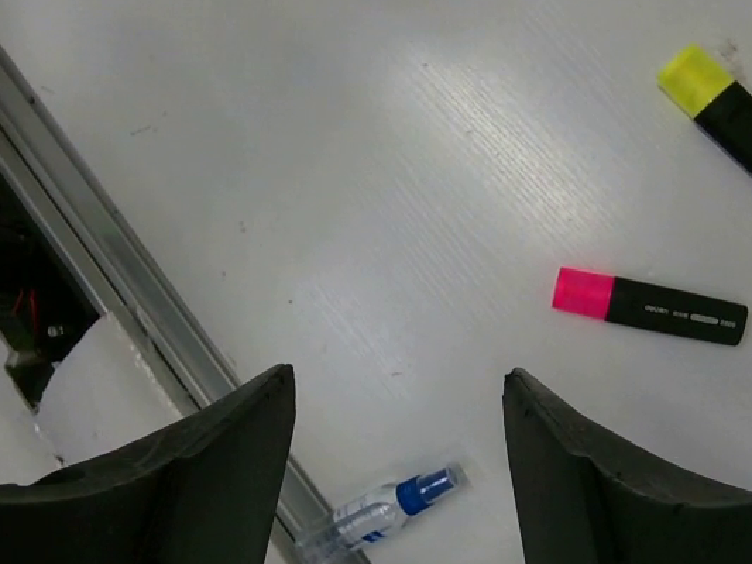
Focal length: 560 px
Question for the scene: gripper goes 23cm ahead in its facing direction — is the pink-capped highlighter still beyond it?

No

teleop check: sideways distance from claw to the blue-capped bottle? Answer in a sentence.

Relative to the jaws, the side-to-side position of the blue-capped bottle is 2.1cm to the left.

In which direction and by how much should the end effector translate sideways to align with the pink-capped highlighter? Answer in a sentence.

Taken left-right from the claw, the pink-capped highlighter is located 13.6cm to the right.

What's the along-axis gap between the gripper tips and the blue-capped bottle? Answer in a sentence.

To be level with the blue-capped bottle, the gripper must still advance 4.9cm.

